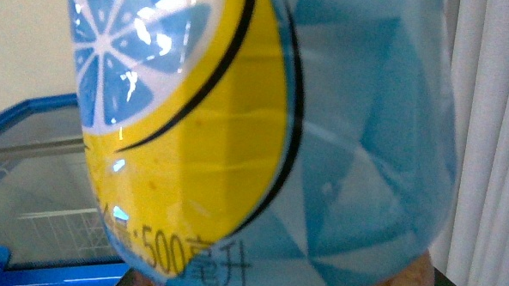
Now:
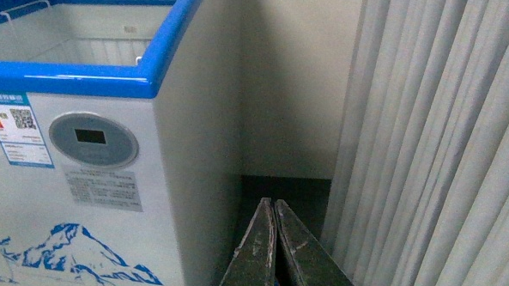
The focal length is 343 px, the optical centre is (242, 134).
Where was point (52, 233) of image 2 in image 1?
out of view
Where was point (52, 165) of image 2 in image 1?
out of view
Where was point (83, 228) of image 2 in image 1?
out of view
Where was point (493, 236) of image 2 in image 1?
out of view
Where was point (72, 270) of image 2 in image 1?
out of view
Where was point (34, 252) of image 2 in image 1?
out of view
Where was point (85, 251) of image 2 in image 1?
out of view
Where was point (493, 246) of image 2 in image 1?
out of view
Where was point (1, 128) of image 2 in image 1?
out of view
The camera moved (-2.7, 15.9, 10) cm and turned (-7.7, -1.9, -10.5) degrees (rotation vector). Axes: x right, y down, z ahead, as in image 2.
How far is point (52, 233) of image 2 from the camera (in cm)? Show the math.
In image 1: out of view, so can't triangulate
Depth ≈ 55.0 cm
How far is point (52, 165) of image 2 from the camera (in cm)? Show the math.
In image 1: out of view, so can't triangulate
Depth ≈ 47.0 cm
